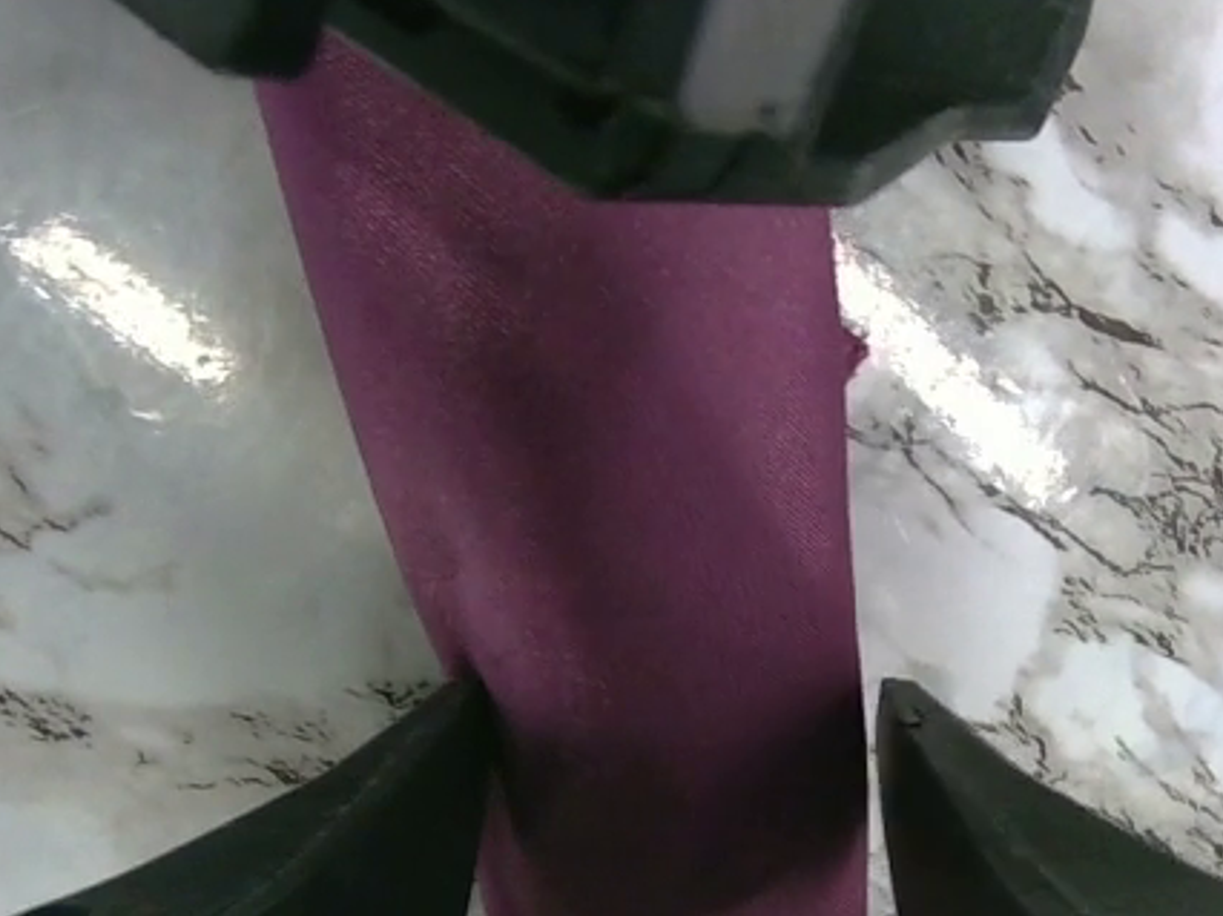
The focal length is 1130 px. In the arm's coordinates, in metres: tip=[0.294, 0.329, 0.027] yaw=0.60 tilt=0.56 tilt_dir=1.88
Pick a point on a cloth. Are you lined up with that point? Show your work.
Cloth: at (592, 394)
Where the gripper would land: (679, 709)
Offset right in the picture ~ -0.010 m
Offset up in the picture ~ 0.046 m
Picture right, in the arm's axes = (cos(yaw), sin(yaw)) = (cos(0.60), sin(0.60)) = (0.825, 0.565)
Picture up, in the arm's axes = (-sin(yaw), cos(yaw)) = (-0.565, 0.825)
Move = offset right * picture right + offset up * picture up = -0.010 * (0.825, 0.565) + 0.046 * (-0.565, 0.825) = (-0.034, 0.032) m
Goal = tip + move = (0.294, 0.329) + (-0.034, 0.032) = (0.260, 0.361) m
Length of the move = sqrt((-0.034)**2 + 0.032**2) = 0.047 m
Lined up (within 0.02 m)? 0.047 >= 0.02, so no
